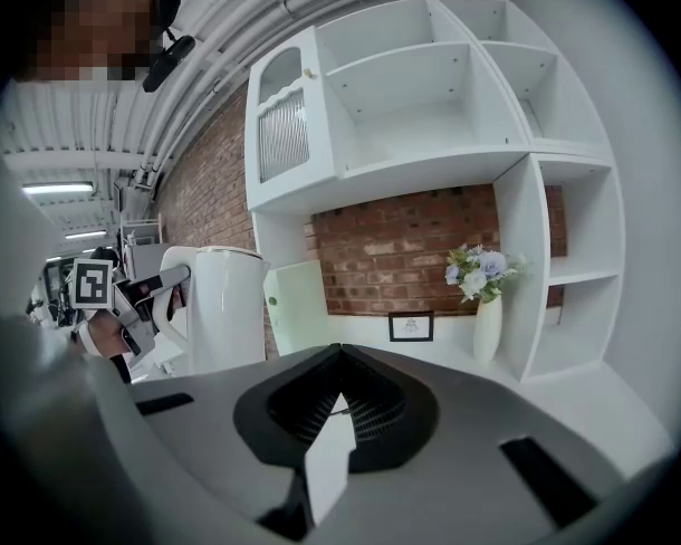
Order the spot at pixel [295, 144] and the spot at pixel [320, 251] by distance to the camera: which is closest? spot at pixel [295, 144]
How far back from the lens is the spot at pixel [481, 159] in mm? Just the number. 239
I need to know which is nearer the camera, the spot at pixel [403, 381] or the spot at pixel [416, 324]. spot at pixel [403, 381]
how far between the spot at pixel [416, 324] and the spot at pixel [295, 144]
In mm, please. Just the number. 660
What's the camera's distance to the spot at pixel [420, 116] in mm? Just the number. 413
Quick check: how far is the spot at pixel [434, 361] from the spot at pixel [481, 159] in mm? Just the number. 545
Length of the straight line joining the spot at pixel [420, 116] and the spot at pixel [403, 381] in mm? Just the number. 722
